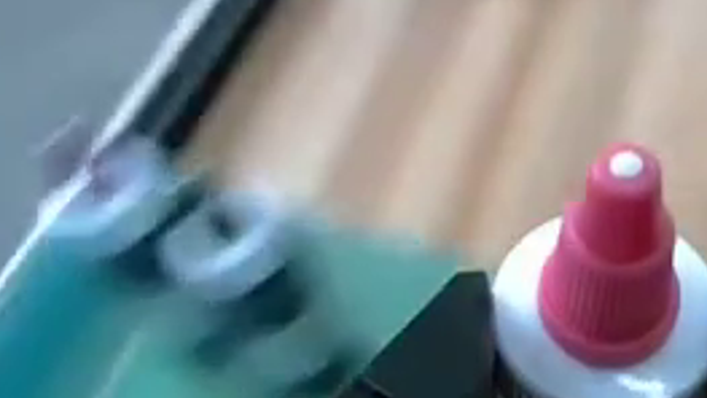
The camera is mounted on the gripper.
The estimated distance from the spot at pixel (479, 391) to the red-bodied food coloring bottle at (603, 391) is 0.016 m.
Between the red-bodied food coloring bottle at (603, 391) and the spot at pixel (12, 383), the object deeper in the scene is the spot at pixel (12, 383).
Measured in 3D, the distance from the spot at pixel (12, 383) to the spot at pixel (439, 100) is 0.202 m.
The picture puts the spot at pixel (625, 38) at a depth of 0.397 m.
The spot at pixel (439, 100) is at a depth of 0.402 m.
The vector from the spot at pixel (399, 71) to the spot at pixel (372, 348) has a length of 0.143 m.
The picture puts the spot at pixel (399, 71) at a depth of 0.416 m.
